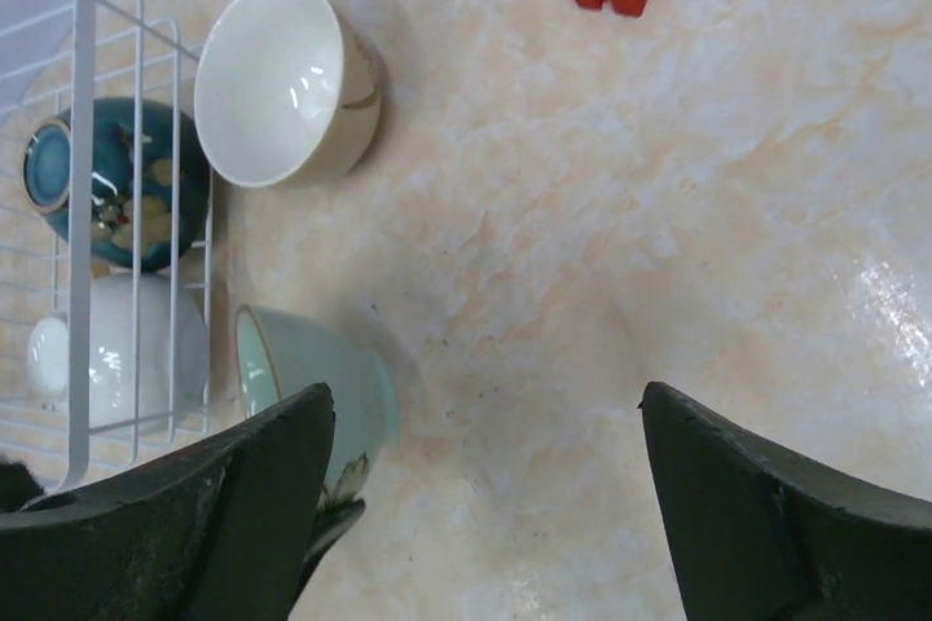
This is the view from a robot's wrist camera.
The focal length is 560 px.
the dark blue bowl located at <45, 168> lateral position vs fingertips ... Left by 28.5 cm
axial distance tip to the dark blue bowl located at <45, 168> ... 21.8 cm
